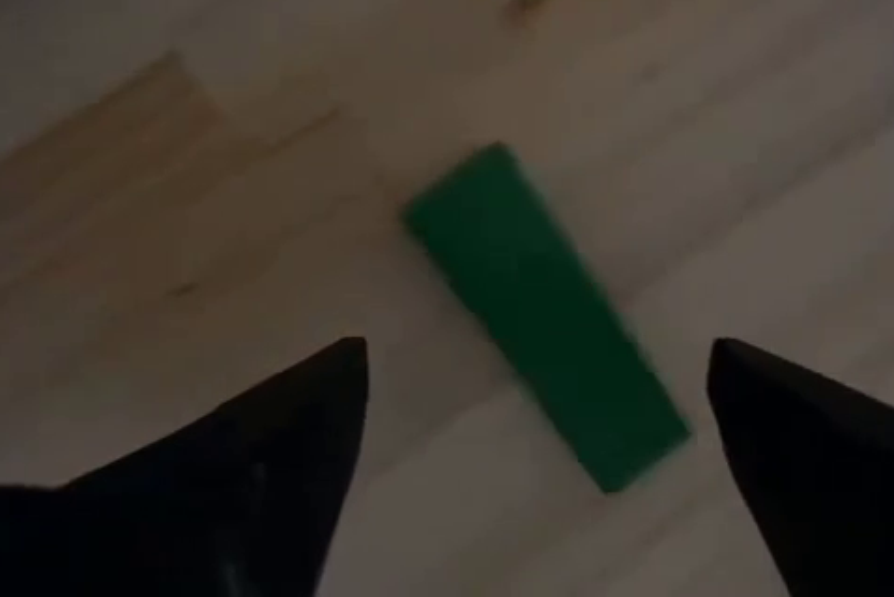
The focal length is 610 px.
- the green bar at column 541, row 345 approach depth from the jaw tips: 2 cm.
